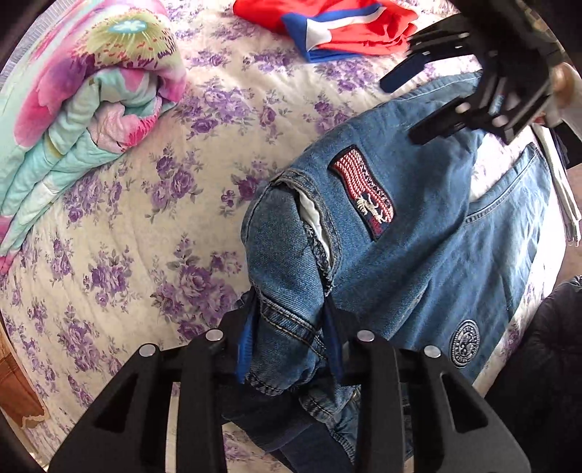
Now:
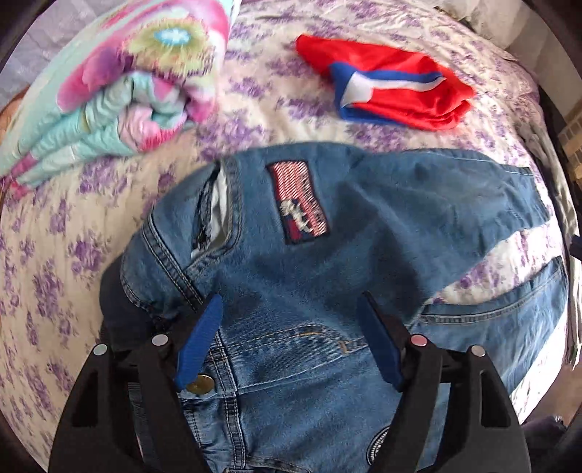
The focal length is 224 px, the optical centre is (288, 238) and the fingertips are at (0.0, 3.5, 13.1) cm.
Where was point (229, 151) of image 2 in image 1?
[220, 116]
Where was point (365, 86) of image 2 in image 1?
[322, 29]
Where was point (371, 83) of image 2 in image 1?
[324, 25]
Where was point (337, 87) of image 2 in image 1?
[295, 35]
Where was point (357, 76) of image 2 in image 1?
[311, 22]
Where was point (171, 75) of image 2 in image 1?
[141, 61]
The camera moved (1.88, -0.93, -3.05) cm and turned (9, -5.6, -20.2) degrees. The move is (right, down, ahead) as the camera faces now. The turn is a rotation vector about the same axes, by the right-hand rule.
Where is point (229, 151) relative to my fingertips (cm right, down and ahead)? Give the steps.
Same point in image 1: (220, 116)
Lens distortion: too large to triangulate
Depth ≈ 19.4 cm
Right of the camera ≈ -5.6 cm
Down from the camera ≈ -8.2 cm
Offset = (right, down, depth) − fingertips = (-5.6, -8.2, 19.4) − (0.0, 3.5, 13.1) = (-5.6, -11.7, 6.3) cm
Would closing now pinch that exact spot? no
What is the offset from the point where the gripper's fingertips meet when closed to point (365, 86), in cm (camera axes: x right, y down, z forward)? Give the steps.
Same point in image 1: (322, 29)
Lens distortion: too large to triangulate
Depth ≈ 20.0 cm
Right of the camera ≈ 8.7 cm
Down from the camera ≈ -17.3 cm
Offset = (right, down, depth) − fingertips = (8.7, -17.3, 20.0) − (0.0, 3.5, 13.1) = (8.7, -20.8, 6.9) cm
Would closing now pinch that exact spot? no
